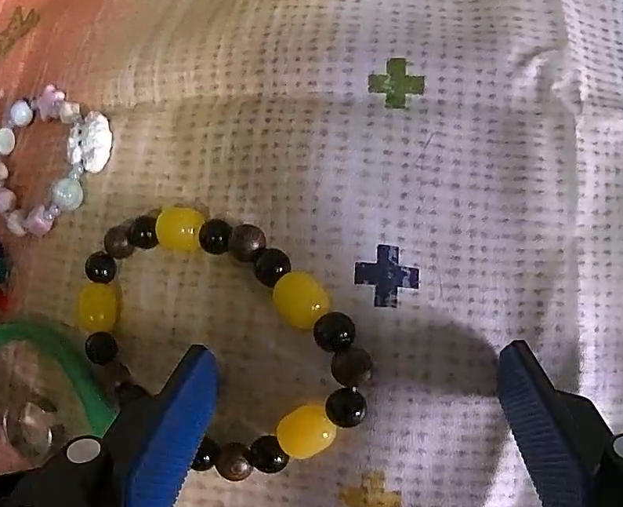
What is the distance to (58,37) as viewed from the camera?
0.18 m

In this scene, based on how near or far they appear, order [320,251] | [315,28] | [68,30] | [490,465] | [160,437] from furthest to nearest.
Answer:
[68,30], [315,28], [320,251], [490,465], [160,437]

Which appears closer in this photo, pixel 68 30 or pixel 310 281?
pixel 310 281

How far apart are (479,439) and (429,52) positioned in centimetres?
11.2

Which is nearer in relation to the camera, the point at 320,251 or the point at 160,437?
the point at 160,437

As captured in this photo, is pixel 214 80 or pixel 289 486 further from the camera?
pixel 214 80

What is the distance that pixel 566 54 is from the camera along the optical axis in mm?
128

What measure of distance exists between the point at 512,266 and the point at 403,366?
3.8 cm

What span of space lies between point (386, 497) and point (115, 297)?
9.4cm

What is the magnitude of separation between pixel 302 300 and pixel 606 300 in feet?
0.27

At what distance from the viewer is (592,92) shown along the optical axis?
0.406 ft

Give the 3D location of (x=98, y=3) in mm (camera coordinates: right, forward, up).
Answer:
(-99, 181, 110)

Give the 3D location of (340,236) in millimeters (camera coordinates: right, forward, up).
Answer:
(8, 128, 4)

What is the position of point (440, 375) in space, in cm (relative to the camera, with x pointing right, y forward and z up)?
(3.1, 11.4, -3.1)

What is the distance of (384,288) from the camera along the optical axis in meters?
0.12

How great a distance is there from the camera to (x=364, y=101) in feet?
0.45

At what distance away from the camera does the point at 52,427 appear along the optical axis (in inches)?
5.08

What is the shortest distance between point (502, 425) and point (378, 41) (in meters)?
0.12

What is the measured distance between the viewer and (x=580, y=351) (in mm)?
109

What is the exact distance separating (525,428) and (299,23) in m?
0.14

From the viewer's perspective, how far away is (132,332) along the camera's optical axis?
0.13 m

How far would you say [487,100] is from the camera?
5.09 inches

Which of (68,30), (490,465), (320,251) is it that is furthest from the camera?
(68,30)
